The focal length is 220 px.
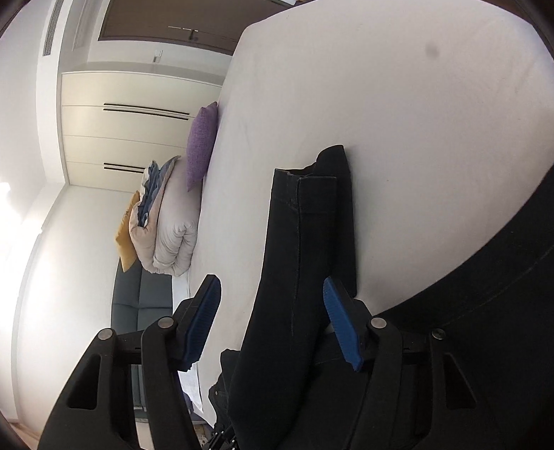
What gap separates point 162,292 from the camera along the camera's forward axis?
6.936 feet

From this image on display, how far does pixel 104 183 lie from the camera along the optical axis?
2844mm

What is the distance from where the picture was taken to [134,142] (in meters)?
2.513

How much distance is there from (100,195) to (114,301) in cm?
194.6

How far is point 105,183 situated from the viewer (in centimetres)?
286.2

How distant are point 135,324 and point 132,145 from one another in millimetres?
2431

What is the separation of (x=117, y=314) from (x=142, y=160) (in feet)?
7.359

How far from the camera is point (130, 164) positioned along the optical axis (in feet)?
9.117

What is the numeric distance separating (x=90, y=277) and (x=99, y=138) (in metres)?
1.972

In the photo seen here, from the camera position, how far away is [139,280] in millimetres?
2143

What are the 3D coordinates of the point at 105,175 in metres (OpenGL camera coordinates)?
(-2.854, 0.828, -2.744)

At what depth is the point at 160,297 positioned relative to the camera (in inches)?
81.40

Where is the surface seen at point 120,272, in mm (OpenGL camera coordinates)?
(-1940, -585, -2155)

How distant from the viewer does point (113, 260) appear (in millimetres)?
2273

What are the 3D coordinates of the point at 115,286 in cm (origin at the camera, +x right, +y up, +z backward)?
(-194.5, -74.3, -204.1)

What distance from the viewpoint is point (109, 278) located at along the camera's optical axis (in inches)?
82.76
